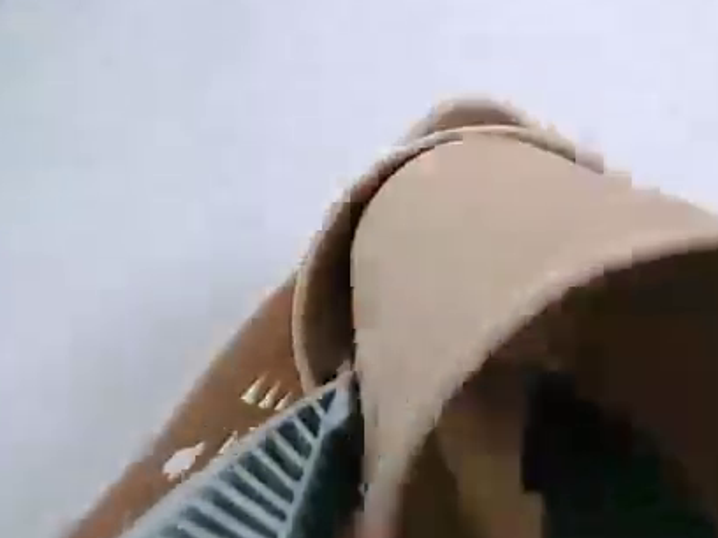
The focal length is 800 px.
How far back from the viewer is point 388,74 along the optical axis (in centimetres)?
32.8

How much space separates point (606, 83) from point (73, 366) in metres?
0.242

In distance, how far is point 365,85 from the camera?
1.077 feet

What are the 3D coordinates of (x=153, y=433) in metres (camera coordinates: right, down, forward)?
(-0.080, 0.064, 0.318)

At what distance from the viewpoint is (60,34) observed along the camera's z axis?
0.345 meters

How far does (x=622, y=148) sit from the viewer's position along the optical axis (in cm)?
31.5

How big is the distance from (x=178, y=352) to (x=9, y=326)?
71 mm

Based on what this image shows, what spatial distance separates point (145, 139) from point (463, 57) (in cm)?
13.6

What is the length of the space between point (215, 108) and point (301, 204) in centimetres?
5.5

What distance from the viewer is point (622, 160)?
314 mm

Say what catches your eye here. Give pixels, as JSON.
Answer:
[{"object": "cup", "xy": [636, 278]}]

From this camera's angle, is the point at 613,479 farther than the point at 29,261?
No

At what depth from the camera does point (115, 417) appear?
0.321 meters

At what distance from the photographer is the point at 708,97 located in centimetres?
31.4

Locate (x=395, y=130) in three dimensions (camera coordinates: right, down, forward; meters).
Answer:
(0.015, -0.056, 0.325)

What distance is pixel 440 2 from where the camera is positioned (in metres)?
0.329

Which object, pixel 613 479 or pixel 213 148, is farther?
pixel 213 148
